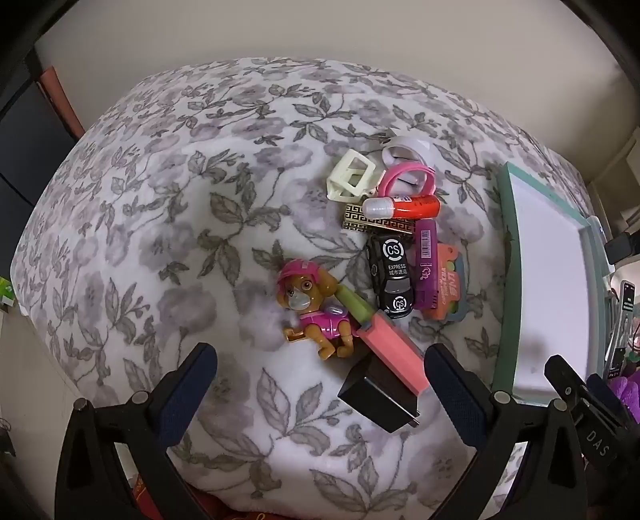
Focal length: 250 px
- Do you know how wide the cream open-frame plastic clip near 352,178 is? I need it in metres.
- 0.04 metres
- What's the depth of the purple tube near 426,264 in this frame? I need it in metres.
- 0.19 metres
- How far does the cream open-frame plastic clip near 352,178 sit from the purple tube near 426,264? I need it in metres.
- 0.10 metres
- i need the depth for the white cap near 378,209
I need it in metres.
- 0.20 metres
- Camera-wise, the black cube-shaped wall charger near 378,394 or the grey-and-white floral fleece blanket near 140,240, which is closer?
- the black cube-shaped wall charger
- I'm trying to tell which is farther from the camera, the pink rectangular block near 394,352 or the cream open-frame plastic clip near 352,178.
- the cream open-frame plastic clip
